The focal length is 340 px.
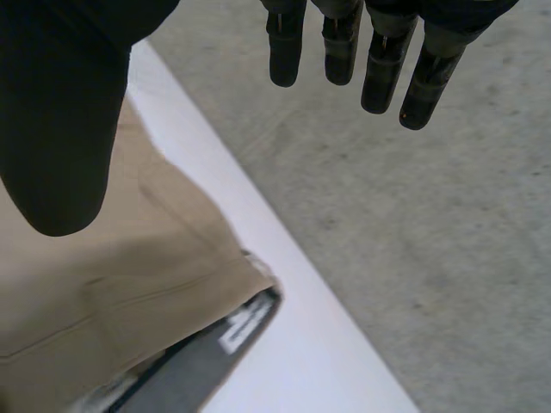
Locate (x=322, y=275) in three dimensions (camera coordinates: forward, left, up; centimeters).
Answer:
(62.5, -9.2, -13.3)

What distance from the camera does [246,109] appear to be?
66.2 centimetres

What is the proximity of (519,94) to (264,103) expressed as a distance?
1.348 feet

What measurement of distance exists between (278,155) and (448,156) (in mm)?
289

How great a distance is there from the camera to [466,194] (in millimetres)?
533

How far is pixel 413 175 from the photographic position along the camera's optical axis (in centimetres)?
55.9

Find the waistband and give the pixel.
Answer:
(215, 343)

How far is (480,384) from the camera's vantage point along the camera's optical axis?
0.540 metres

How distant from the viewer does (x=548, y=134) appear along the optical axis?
48.9 centimetres

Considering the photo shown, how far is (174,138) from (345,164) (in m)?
0.298

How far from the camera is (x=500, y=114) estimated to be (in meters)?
0.510

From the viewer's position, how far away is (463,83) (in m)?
0.525

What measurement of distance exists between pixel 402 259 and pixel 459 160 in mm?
184

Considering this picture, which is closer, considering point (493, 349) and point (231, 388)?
point (231, 388)

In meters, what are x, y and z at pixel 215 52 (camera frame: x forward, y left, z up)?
(0.679, 0.114, 0.305)

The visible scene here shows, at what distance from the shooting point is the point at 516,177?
506 millimetres

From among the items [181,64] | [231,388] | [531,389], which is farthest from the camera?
[181,64]
